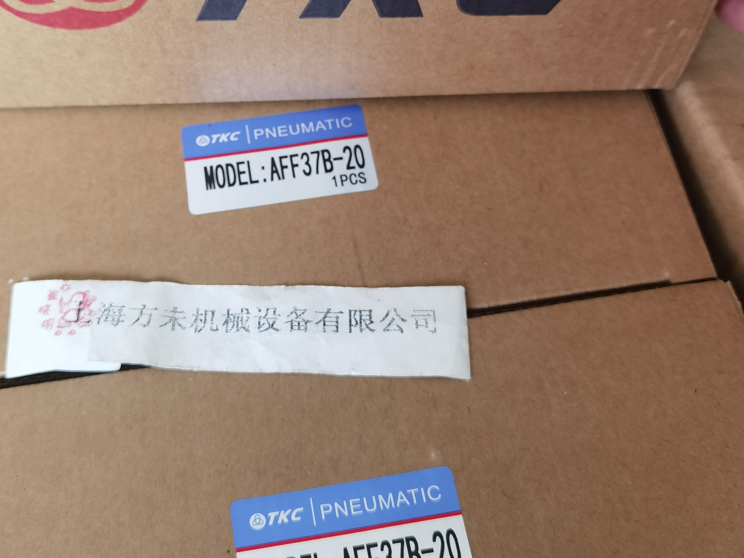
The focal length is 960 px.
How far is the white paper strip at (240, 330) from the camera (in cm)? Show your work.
Endpoints: (9, 327), (468, 330)
True size ≈ 19.7 cm
Size in pixels = sqrt((468 - 9)^2 + (330 - 327)^2) = 459 px
Depth = focal length * true size / size in pixels = 960 * 19.7 / 459 = 41.2 cm
